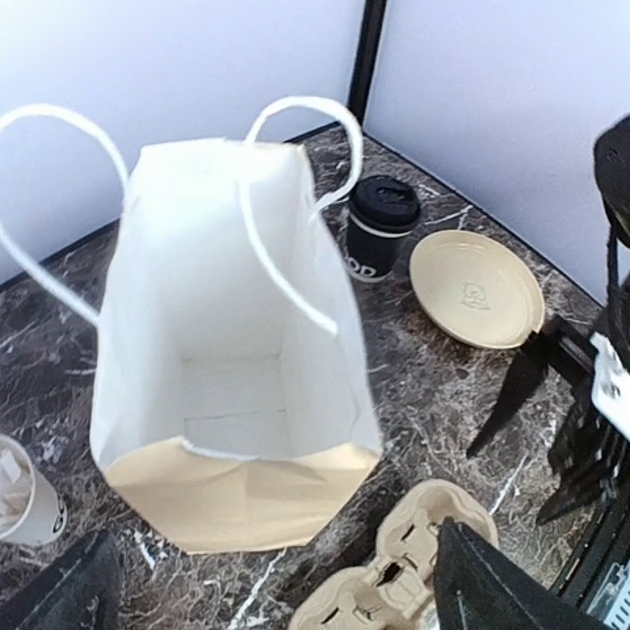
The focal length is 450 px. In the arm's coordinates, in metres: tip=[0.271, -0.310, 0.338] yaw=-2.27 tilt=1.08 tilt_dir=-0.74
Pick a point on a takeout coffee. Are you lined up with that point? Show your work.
Takeout coffee: pixel (382, 227)
Going straight down, the gripper lands at: (249, 599)
Gap right in the image ≈ 0.136 m
Gap up in the image ≈ 0.352 m
Image right, in the arm's axes = (cos(yaw), sin(yaw)) = (cos(-2.27), sin(-2.27)) = (-0.644, -0.765)
Image up, in the arm's axes = (-sin(yaw), cos(yaw)) = (0.765, -0.644)
Move = gap right × image right + gap up × image up = 0.136 × (-0.644, -0.765) + 0.352 × (0.765, -0.644) = (0.182, -0.331) m
Target = tip + move = (0.271, -0.310) + (0.182, -0.331) = (0.453, -0.641) m
Length of the move = √(0.182² + (-0.331)²) = 0.378 m
Lined up (within 0.02 m)? 0.378 ≥ 0.02, so no
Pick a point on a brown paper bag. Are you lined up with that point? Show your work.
Brown paper bag: pixel (232, 395)
Going straight down, the gripper lands at: (249, 599)
Gap right in the image ≈ -0.021 m
Gap up in the image ≈ 0.206 m
Image right, in the arm's axes = (cos(yaw), sin(yaw)) = (cos(-2.27), sin(-2.27)) = (-0.644, -0.765)
Image up, in the arm's axes = (-sin(yaw), cos(yaw)) = (0.765, -0.644)
Move = gap right × image right + gap up × image up = -0.021 × (-0.644, -0.765) + 0.206 × (0.765, -0.644) = (0.171, -0.117) m
Target = tip + move = (0.271, -0.310) + (0.171, -0.117) = (0.442, -0.427) m
Length of the move = √(0.171² + (-0.117)²) = 0.207 m
Lined up (within 0.02 m)? 0.207 ≥ 0.02, so no
